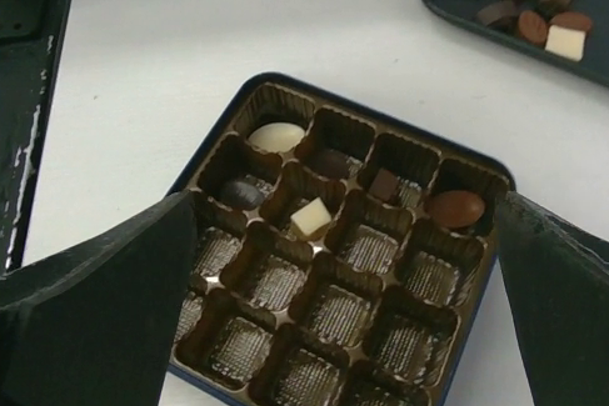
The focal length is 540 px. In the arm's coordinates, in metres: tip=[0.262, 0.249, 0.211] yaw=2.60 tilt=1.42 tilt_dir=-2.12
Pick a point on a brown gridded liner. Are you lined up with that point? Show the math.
Brown gridded liner: at (353, 309)
Spot straight below the gripper: (339, 338)
Offset right in the picture ≈ 0.009 m
Offset up in the picture ≈ 0.017 m
Picture right, in the arm's axes = (cos(yaw), sin(yaw)) = (cos(2.60), sin(2.60)) = (-0.857, 0.516)
Picture up, in the arm's axes = (-sin(yaw), cos(yaw)) = (-0.516, -0.857)
Move = offset right × picture right + offset up × picture up = 0.009 × (-0.857, 0.516) + 0.017 × (-0.516, -0.857) = (-0.016, -0.010) m
New position = tip + move = (0.262, 0.249) + (-0.016, -0.010) = (0.246, 0.239) m
Distance to move = √((-0.016)² + (-0.010)²) = 0.019 m
Lined up (within 0.02 m)? 0.019 < 0.02, so yes
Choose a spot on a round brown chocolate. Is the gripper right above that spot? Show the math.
Round brown chocolate: at (529, 21)
Spot straight below the gripper: (339, 338)
Offset right in the picture ≈ 0.150 m
Offset up in the picture ≈ 0.236 m
Picture right, in the arm's axes = (cos(yaw), sin(yaw)) = (cos(2.60), sin(2.60)) = (-0.857, 0.516)
Picture up, in the arm's axes = (-sin(yaw), cos(yaw)) = (-0.516, -0.857)
Move = offset right × picture right + offset up × picture up = 0.150 × (-0.857, 0.516) + 0.236 × (-0.516, -0.857) = (-0.250, -0.125) m
New position = tip + move = (0.262, 0.249) + (-0.250, -0.125) = (0.012, 0.124) m
Distance to move = √((-0.250)² + (-0.125)²) = 0.280 m
Lined up (within 0.02 m)? 0.280 ≥ 0.02, so no
